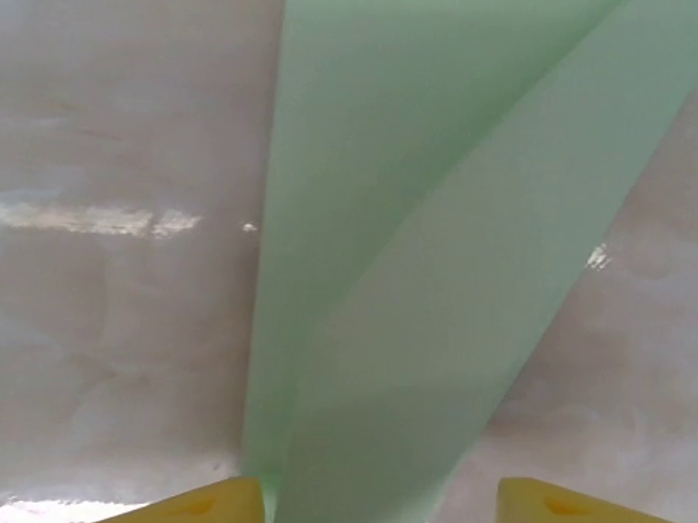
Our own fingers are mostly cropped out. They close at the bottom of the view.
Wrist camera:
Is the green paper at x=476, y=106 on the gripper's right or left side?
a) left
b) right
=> b
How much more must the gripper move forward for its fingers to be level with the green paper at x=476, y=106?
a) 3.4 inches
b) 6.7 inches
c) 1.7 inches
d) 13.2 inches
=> c
